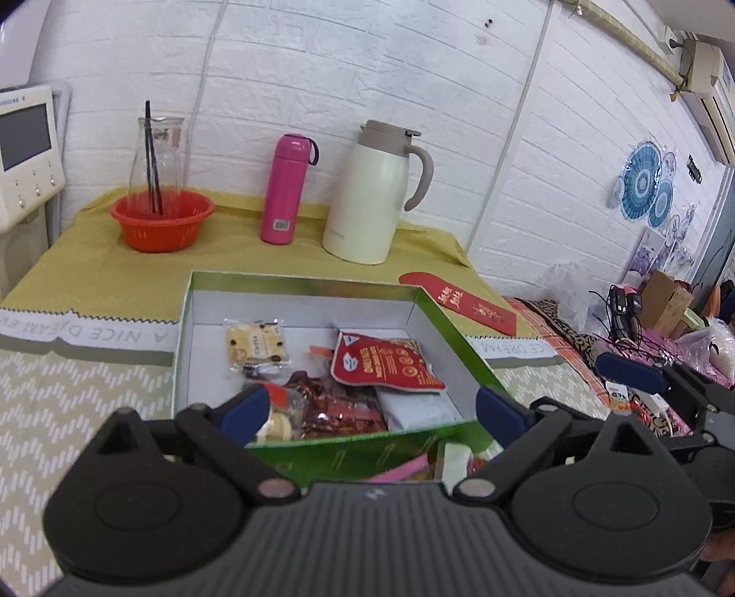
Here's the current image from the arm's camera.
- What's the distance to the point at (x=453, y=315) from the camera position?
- Estimated at 54.6cm.
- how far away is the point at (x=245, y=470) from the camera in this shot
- I'd say 6.3cm.
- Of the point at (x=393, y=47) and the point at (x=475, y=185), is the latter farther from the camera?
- yes
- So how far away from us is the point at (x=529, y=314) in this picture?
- Estimated at 85.5cm.
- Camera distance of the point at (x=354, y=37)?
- 49.1cm or so.
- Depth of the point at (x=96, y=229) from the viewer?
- Its depth is about 43.9cm.
